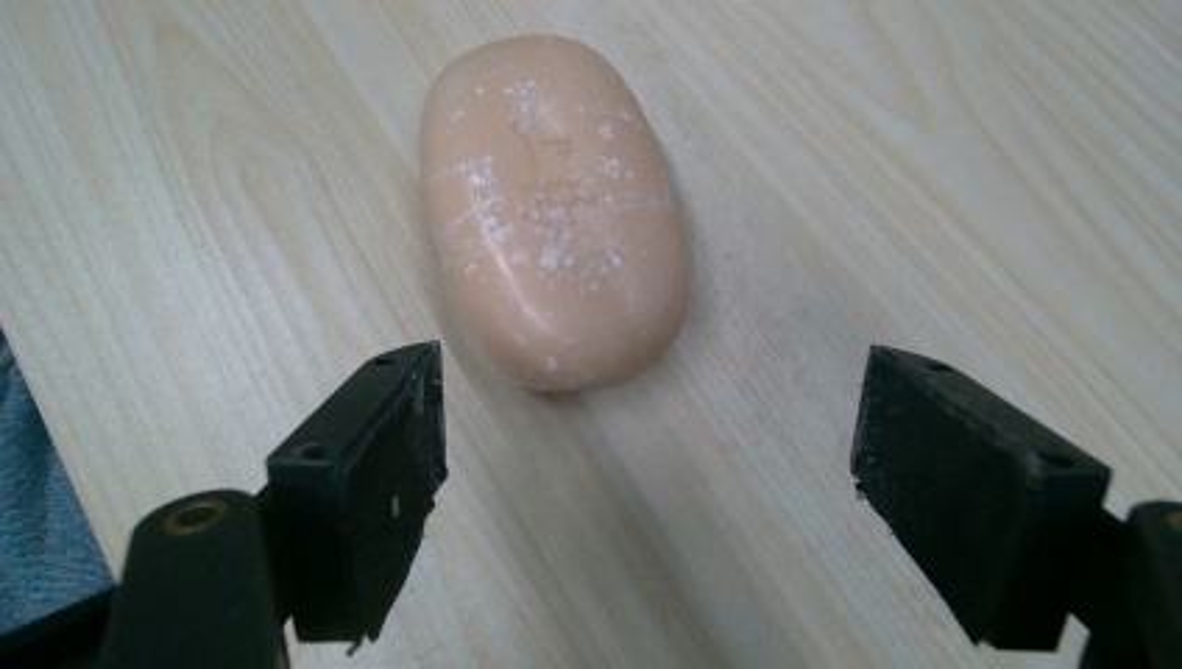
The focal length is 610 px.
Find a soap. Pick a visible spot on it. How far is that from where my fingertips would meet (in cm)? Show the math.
Where the fingertips would meet: at (637, 369), depth ~ 11.2 cm
Soap: at (556, 210), depth ~ 13.5 cm
Ahead = object depth - fingertip depth = 13.5 - 11.2 = 2.3 cm
Right of the fingertips ~ -1.6 cm
Down from the fingertips ~ -3.4 cm
Total distance = sqrt(ahead**2 + right**2 + down**2) = sqrt(2.3**2 + (-1.6)**2 + (-3.4)**2) = 4.4 cm
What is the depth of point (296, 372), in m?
0.15
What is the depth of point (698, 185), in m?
0.17
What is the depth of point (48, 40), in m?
0.17
